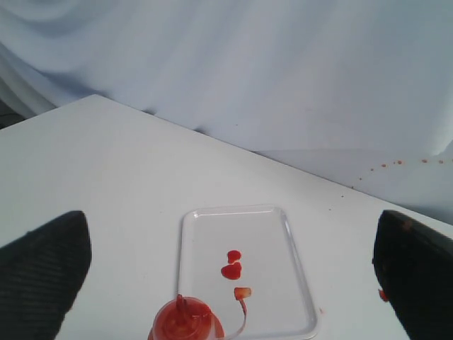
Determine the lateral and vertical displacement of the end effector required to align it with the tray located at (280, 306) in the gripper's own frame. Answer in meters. 0.080 m right; 0.305 m down.
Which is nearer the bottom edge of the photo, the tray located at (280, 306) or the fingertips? The tray located at (280, 306).
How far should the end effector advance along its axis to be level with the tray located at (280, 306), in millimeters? 296 mm.
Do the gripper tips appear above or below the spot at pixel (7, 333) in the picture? Above.
